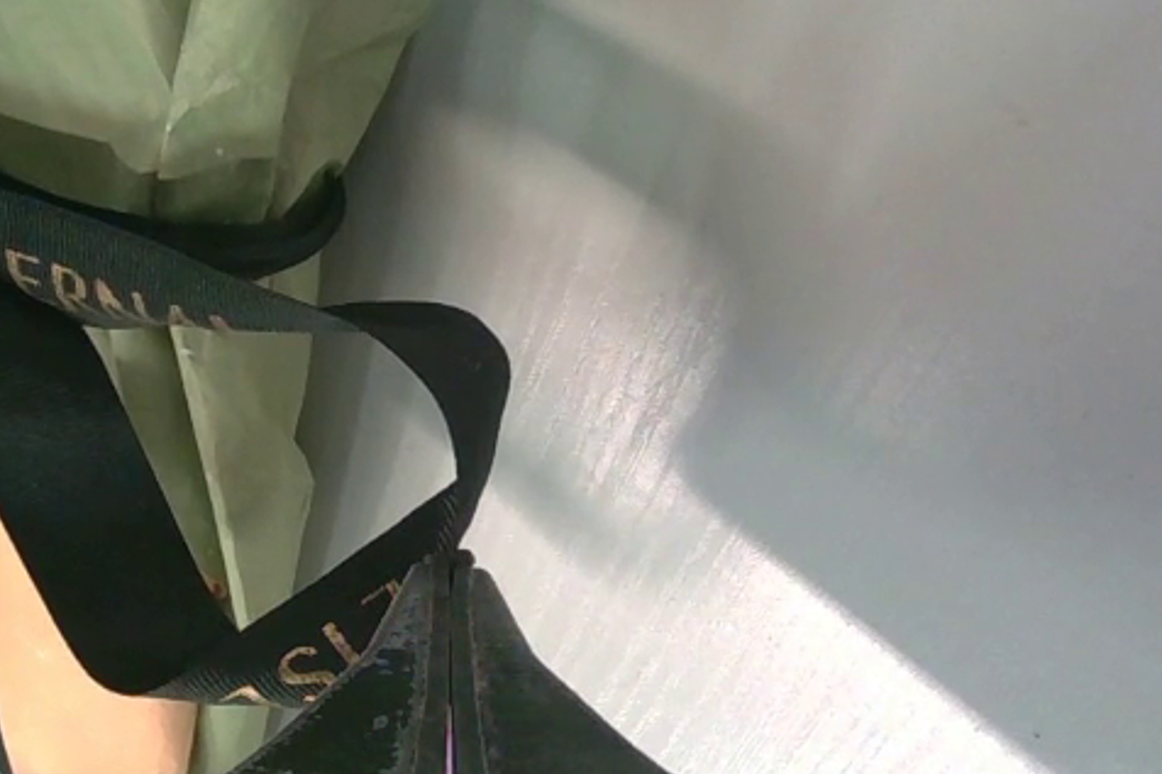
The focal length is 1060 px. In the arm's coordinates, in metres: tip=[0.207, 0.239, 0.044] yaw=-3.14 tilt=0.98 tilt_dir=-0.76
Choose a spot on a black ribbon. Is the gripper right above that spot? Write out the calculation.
Black ribbon: at (54, 467)
Spot straight below the gripper: (625, 521)
Error right in the picture ≈ -0.059 m
Error up in the picture ≈ 0.011 m
Picture right, in the arm's axes = (cos(yaw), sin(yaw)) = (cos(-3.14), sin(-3.14)) = (-1.000, -0.002)
Picture up, in the arm's axes = (-sin(yaw), cos(yaw)) = (0.002, -1.000)
Move = error right * picture right + error up * picture up = -0.059 * (-1.000, -0.002) + 0.011 * (0.002, -1.000) = (0.059, -0.011) m
Target = tip + move = (0.207, 0.239) + (0.059, -0.011) = (0.266, 0.228) m
Length of the move = sqrt(0.059^2 + (-0.011)^2) = 0.060 m
Lined up (within 0.02 m)? 0.060 >= 0.02, so no
